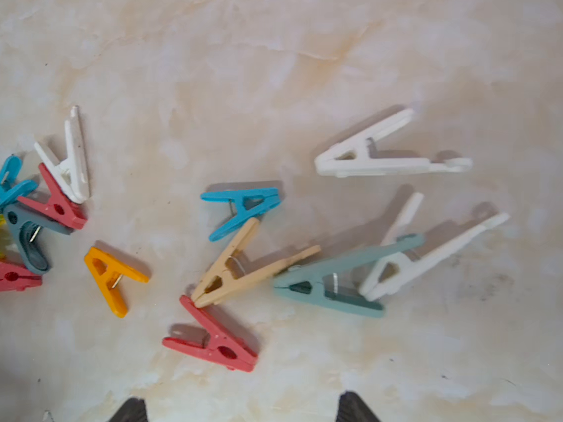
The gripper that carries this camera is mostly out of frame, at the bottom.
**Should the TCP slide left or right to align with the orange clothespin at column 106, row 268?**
left

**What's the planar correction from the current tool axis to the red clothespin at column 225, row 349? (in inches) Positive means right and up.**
-0.5, -2.3

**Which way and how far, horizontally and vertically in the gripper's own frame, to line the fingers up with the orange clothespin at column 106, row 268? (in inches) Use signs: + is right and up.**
-3.8, -1.5

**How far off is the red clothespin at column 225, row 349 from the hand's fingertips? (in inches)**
4.1

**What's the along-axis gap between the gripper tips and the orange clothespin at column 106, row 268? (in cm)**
13.3

